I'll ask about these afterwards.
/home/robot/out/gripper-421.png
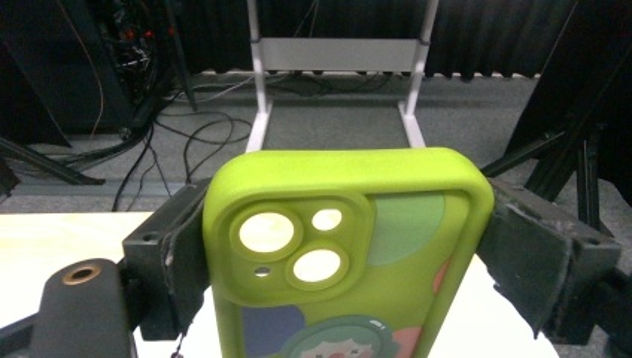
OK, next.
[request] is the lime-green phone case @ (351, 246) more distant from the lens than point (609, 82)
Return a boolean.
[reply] false
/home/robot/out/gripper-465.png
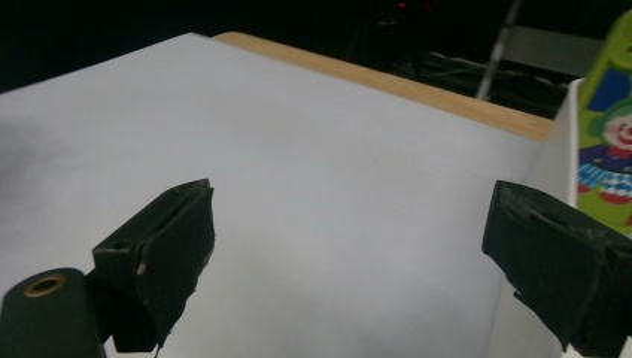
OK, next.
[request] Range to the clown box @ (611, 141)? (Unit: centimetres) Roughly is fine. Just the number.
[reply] 23
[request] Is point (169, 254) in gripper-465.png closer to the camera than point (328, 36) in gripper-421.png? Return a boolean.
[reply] true
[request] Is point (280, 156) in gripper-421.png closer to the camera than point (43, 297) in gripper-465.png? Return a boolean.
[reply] false
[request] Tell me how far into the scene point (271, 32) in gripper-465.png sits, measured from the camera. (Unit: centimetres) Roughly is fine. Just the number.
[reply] 156
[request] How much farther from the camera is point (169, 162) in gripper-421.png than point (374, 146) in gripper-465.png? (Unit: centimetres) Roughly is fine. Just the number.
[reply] 110
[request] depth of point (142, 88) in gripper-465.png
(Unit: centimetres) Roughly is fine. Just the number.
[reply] 42
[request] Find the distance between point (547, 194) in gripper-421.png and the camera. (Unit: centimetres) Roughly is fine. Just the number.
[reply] 123
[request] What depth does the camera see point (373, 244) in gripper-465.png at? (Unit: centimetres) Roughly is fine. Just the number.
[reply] 24
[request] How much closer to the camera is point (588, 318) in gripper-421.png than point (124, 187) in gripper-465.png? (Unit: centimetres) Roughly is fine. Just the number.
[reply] 22
